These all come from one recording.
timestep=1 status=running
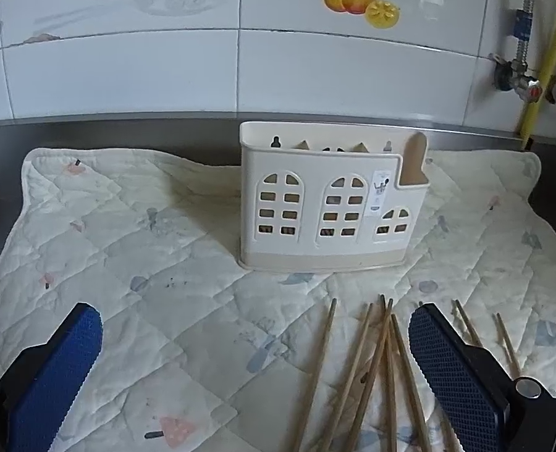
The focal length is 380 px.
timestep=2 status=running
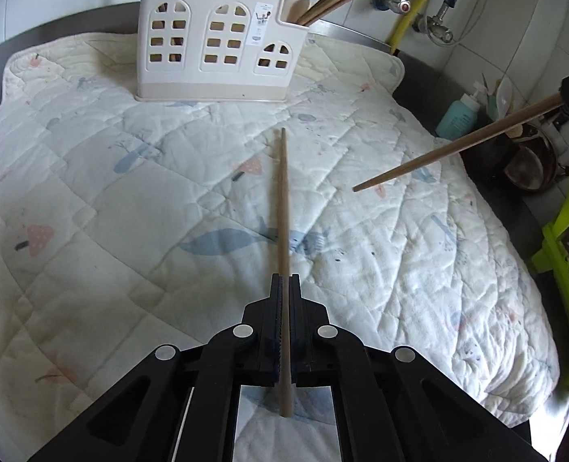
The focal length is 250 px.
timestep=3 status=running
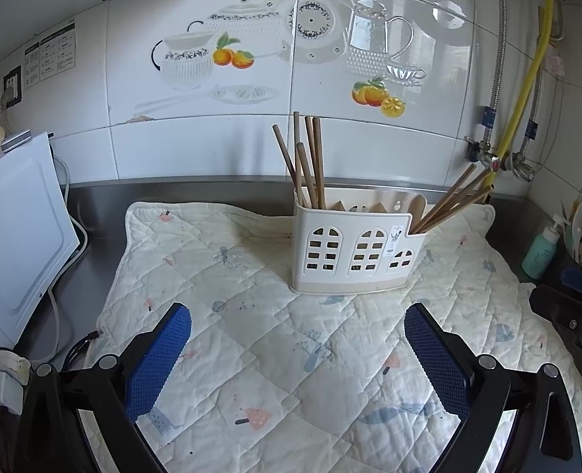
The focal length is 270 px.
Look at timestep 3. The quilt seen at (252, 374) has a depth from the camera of 27.3 cm.
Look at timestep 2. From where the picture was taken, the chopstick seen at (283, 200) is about 18.1 cm away.
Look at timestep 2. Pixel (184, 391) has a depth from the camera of 6.3 cm.
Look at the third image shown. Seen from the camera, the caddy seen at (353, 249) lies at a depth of 34.0 cm.
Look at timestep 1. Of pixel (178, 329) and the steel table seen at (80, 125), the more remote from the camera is the steel table seen at (80, 125).
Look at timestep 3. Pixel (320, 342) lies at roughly 31.7 cm from the camera.
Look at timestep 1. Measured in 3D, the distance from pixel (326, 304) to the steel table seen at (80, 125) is 37.4 cm.
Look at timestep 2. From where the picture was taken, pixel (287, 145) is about 23.0 cm away.
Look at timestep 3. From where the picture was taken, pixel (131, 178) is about 43.2 cm away.
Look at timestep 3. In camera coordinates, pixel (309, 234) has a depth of 32.7 cm.
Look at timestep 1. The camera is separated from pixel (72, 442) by 22.4 cm.
